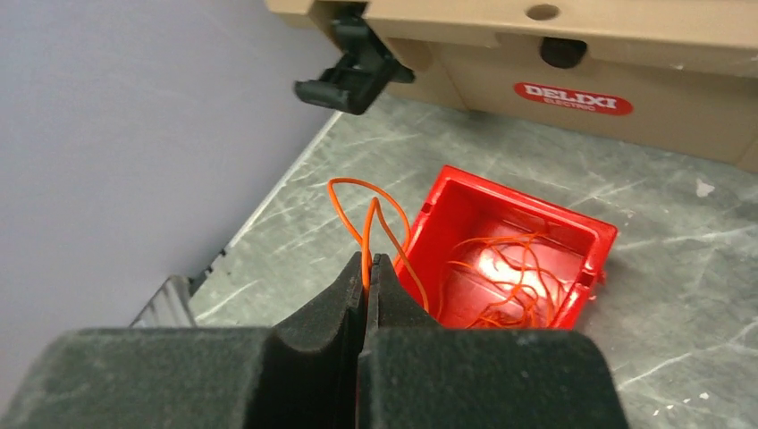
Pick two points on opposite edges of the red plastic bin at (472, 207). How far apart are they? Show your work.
Actual size ≈ 11.8 cm
Edge pixels: (411, 233), (588, 297)
Size in pixels = √((588 - 411)² + (297 - 233)²) = 188 px
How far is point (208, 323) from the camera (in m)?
0.463
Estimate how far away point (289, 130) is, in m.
0.481
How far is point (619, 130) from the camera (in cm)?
28.1
